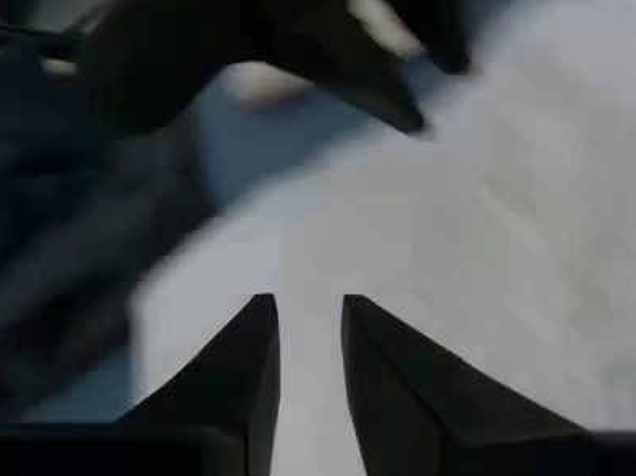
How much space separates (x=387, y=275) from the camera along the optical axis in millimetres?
286

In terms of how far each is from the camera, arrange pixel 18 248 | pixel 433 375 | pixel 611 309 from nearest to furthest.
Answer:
pixel 433 375
pixel 611 309
pixel 18 248

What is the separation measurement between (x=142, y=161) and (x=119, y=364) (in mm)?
142

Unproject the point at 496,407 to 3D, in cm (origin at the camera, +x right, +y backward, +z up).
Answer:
(2.1, -6.5, -2.0)

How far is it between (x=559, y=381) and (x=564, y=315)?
0.095ft

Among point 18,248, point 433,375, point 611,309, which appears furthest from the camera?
point 18,248

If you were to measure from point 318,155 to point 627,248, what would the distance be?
0.182 meters

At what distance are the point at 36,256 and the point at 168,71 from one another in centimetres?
23.9

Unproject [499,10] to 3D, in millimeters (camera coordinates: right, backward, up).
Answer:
(113, -341, 144)

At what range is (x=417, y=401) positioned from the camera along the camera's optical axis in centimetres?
7.0

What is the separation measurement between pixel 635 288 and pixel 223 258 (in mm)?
224

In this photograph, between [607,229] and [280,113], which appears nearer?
[607,229]

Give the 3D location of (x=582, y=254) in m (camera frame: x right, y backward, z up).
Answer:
(0.117, -0.249, -0.007)

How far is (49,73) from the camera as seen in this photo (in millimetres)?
386

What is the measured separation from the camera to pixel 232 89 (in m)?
0.429

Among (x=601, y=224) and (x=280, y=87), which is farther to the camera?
(x=280, y=87)

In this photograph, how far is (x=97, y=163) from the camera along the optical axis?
1.187ft

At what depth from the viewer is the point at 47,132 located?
35.4 centimetres

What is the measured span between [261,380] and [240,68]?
1.326 feet

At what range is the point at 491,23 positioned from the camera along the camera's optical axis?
0.339m

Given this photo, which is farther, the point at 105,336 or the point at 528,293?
the point at 105,336

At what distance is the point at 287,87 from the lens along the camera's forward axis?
1.305 ft

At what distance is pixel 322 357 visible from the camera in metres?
0.279
